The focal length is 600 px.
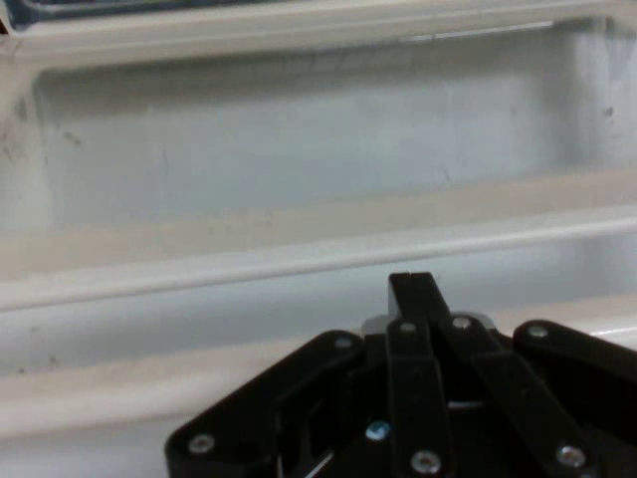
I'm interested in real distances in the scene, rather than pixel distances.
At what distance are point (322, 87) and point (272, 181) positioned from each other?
71 millimetres

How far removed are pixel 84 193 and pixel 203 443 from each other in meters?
0.31

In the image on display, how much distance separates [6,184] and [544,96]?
0.34 metres

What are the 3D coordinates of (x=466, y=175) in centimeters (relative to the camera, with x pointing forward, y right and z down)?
(38.5, 9.4, -4.0)

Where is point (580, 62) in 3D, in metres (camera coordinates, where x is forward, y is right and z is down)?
(0.399, 0.172, -0.116)

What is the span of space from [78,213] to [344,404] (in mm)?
290

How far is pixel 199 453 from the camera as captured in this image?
10.3 centimetres

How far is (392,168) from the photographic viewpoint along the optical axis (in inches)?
15.13

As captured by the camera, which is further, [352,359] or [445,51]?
[445,51]

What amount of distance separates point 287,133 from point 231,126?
36 mm

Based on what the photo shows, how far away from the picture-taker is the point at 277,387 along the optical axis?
0.12 m

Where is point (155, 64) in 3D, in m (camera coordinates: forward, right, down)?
(0.390, -0.105, -0.112)

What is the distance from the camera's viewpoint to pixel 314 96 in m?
0.39

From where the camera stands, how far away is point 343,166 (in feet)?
1.26

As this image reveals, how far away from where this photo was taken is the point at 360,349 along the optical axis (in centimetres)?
13.8

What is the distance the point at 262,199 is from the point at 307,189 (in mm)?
29

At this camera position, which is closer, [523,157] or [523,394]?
[523,394]

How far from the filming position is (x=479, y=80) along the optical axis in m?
0.40

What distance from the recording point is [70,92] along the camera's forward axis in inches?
15.20

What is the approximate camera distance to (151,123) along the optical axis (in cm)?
38.5

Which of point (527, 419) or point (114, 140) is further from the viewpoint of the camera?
point (114, 140)
